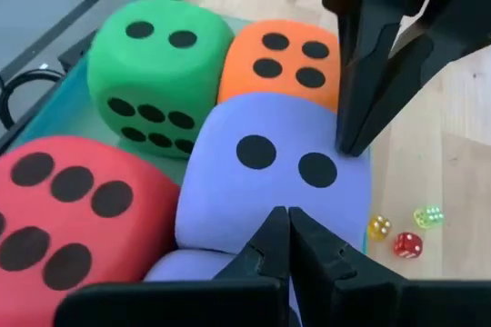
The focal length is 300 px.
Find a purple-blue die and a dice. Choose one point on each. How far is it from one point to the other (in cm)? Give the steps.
Purple-blue die: at (266, 163), depth ≈ 10.9 cm
Dice: at (379, 223), depth ≈ 19.9 cm
Offset across the image ≈ 8.8 cm
Depth offset = 19.9 - 10.9 = 9.0 cm
Total distance = √(offset across the image² + depth offset²) = √(8.8² + 9.0²) = 12.6 cm
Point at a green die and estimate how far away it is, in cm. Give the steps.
Location: (161, 44)
Edge pixels: (89, 56), (217, 91)
Size in the image = √((217 - 89)² + (91 - 56)²) = 133 px
Real size ≈ 6.5 cm
Distance = focal length × real size / size in the image = 300 × 6.5 / 133 = 14.7 cm
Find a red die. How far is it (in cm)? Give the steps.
Location: (407, 242)
Edge pixels: (395, 245), (422, 245)
Size in the image = 422 - 395 = 27 px
Real size ≈ 1.7 cm
Distance = focal length × real size / size in the image = 300 × 1.7 / 27 = 18.9 cm
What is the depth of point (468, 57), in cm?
30.4
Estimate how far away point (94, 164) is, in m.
0.113
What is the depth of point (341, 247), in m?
0.073
